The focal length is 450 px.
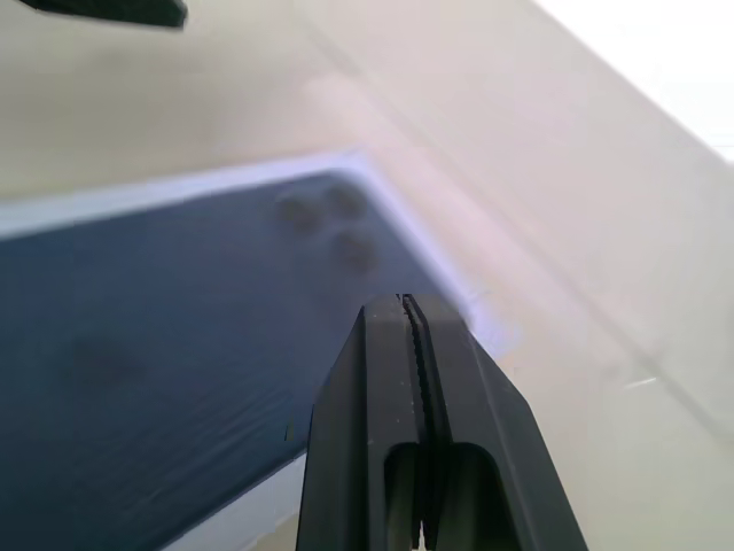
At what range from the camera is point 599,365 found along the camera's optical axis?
0.213m

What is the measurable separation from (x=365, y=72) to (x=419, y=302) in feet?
0.808

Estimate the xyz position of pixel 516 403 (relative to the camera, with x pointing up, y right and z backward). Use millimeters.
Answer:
(-19, 23, -67)

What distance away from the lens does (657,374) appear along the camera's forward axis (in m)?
0.225

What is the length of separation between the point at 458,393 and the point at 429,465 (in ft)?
0.034

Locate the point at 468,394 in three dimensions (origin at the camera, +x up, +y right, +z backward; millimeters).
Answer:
(-17, 15, -63)

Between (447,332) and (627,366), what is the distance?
191 millimetres

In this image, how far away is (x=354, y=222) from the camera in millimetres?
179

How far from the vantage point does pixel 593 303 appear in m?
0.239

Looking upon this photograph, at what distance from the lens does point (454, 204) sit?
24.0 centimetres

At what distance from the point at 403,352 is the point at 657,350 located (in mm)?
228

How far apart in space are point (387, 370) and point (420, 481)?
16 mm

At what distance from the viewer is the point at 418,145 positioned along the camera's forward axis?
263mm

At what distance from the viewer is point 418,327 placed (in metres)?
0.075

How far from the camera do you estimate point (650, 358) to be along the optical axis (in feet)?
0.759

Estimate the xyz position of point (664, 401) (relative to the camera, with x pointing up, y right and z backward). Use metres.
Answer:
(-0.061, 0.147, -0.217)

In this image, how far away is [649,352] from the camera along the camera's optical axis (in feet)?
0.766
